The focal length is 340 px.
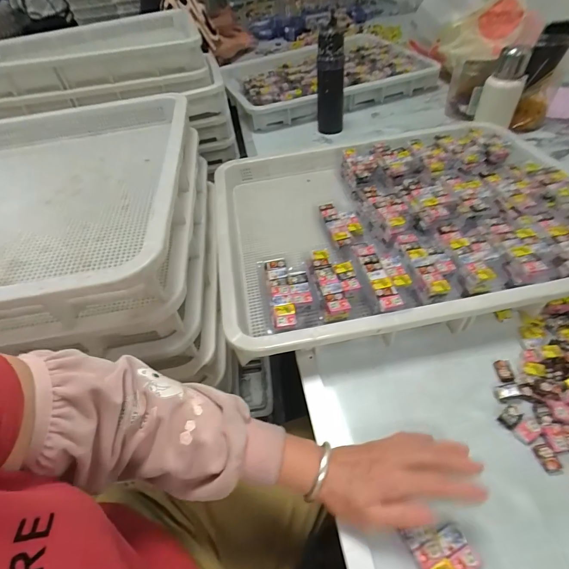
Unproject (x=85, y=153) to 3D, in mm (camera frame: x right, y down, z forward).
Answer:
(-339, -222, 578)

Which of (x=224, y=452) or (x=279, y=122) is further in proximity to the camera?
(x=279, y=122)

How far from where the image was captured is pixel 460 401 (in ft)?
1.34

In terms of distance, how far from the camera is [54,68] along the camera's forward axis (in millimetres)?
698

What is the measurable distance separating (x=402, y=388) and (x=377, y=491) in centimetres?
14.9

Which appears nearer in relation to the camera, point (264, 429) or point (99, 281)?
point (99, 281)

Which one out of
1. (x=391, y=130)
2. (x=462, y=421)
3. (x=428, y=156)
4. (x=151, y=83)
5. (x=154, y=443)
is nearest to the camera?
(x=154, y=443)

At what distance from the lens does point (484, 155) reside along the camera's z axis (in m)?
0.67

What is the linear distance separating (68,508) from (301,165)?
689 millimetres

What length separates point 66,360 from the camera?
0.27 metres

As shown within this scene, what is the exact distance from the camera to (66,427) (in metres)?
0.24

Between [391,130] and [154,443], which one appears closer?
[154,443]

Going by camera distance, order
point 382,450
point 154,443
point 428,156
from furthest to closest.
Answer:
point 428,156 > point 382,450 > point 154,443

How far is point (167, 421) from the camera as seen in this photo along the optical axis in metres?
0.30

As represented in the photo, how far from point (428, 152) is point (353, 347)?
0.45 metres

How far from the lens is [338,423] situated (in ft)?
1.38

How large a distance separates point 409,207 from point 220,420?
17.97 inches

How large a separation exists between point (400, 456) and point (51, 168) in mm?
654

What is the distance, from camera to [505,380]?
419mm

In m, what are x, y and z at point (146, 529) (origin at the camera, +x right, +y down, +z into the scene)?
(-0.144, 0.256, 0.357)

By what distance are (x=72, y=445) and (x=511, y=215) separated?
63.2cm

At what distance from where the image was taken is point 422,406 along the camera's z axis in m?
0.41

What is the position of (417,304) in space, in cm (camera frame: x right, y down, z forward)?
(17.0, 2.6, 43.6)
